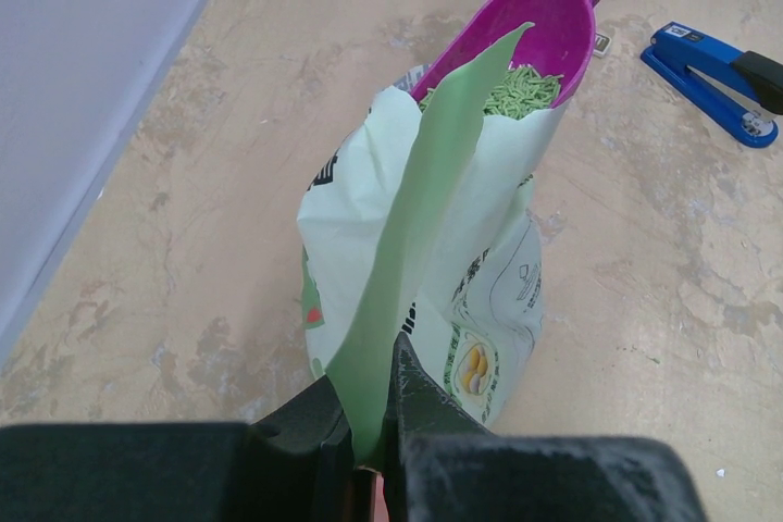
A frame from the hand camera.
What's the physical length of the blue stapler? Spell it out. fourteen centimetres
